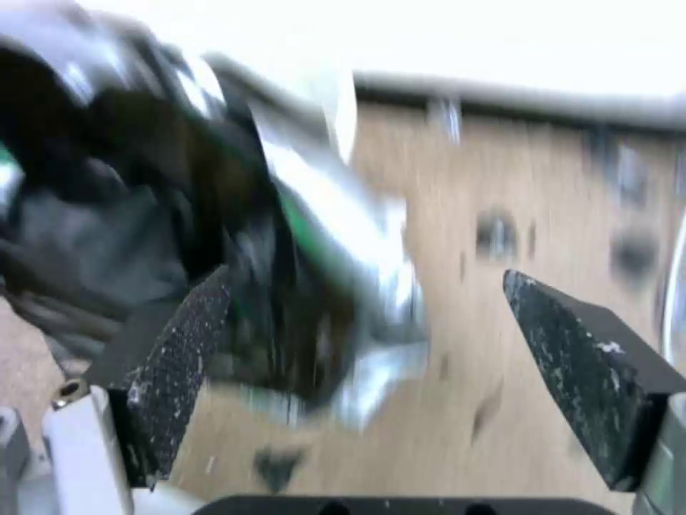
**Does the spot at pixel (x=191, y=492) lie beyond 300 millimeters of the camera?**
yes

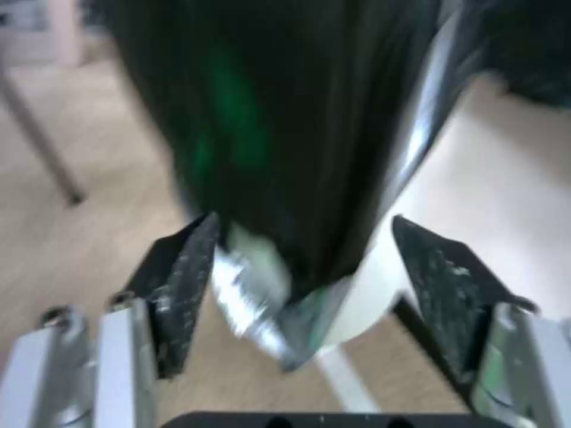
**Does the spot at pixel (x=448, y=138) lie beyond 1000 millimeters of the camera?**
no

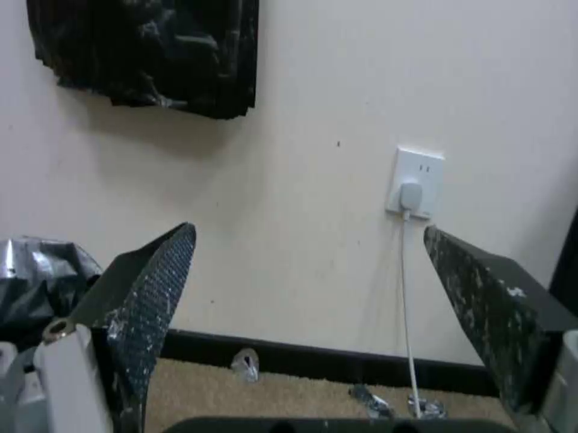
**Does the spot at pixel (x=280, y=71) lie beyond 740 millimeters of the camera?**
no

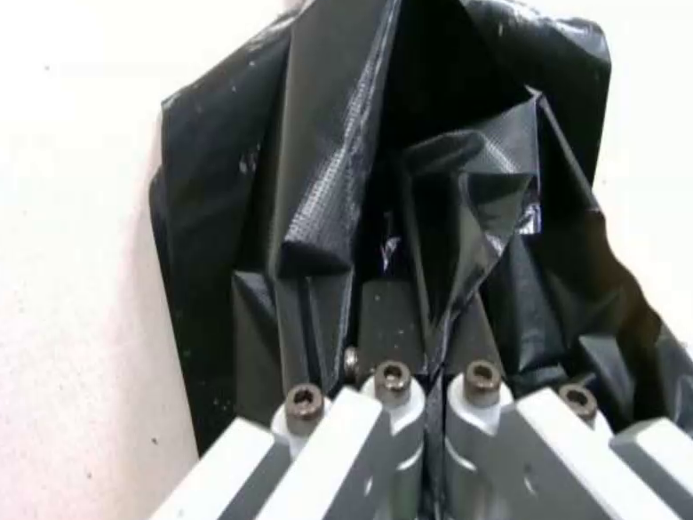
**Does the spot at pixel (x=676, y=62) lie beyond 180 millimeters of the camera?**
yes

